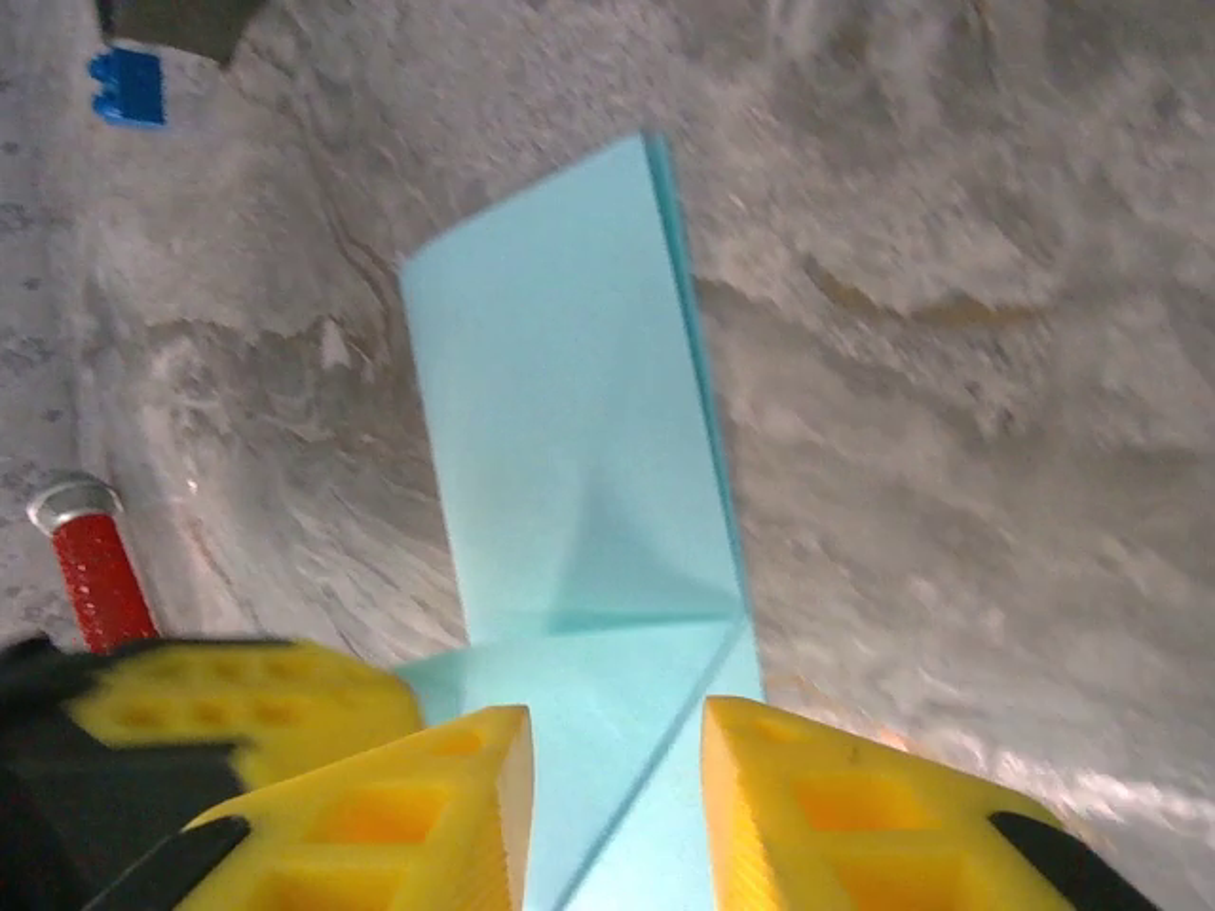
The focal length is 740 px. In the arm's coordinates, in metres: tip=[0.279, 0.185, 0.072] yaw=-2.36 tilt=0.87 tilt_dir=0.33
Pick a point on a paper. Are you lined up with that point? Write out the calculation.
Paper: pixel (572, 420)
Spot straight below the gripper: (847, 629)
Gap right in the image: about -0.070 m
Gap up in the image: about 0.036 m
Image right, in the arm's axes = (cos(yaw), sin(yaw)) = (cos(-2.36), sin(-2.36)) = (-0.710, -0.704)
Image up, in the arm's axes = (-sin(yaw), cos(yaw)) = (0.704, -0.710)
Move = gap right * image right + gap up * image up = -0.070 * (-0.710, -0.704) + 0.036 * (0.704, -0.710) = (0.075, 0.024) m
Goal = tip + move = (0.279, 0.185) + (0.075, 0.024) = (0.354, 0.209) m
Distance to move = sqrt(0.075^2 + 0.024^2) = 0.079 m
Lined up (within 0.02 m)? 0.079 >= 0.02, so no
